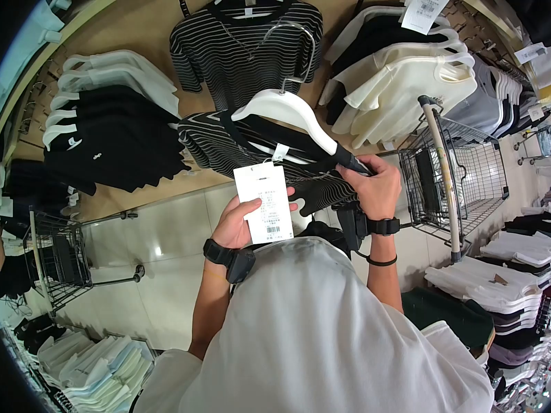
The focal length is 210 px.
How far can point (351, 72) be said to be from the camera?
59.1 cm

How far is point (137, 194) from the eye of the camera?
1.231m

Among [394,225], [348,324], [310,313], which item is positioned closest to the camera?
[348,324]

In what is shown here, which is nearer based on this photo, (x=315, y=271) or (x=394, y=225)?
(x=394, y=225)

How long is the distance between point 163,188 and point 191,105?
1.876ft

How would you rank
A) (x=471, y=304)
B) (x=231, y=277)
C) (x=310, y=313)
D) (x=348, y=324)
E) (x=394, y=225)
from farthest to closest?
(x=471, y=304)
(x=231, y=277)
(x=394, y=225)
(x=310, y=313)
(x=348, y=324)

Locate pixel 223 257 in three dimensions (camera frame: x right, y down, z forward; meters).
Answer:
(-0.092, 0.089, 0.359)

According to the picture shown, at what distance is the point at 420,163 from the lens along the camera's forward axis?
77.1 cm

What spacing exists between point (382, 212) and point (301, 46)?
642 mm

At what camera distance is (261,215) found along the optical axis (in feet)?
1.201

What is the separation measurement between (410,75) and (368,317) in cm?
62.4

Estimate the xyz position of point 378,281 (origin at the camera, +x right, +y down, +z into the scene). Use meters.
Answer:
(0.173, 0.129, 0.314)

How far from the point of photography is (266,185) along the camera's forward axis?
36.0cm

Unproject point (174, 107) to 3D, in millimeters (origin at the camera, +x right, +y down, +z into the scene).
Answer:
(-399, -376, 685)

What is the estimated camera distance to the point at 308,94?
1.107m

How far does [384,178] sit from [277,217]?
0.186 metres

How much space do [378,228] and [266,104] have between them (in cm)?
23.9

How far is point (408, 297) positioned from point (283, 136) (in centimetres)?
111.5

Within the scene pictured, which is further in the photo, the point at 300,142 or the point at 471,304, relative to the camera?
the point at 471,304

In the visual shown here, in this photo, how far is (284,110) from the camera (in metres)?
0.258

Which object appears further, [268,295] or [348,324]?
[268,295]

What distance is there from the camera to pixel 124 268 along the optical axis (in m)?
1.250

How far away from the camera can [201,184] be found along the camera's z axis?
49.83 inches
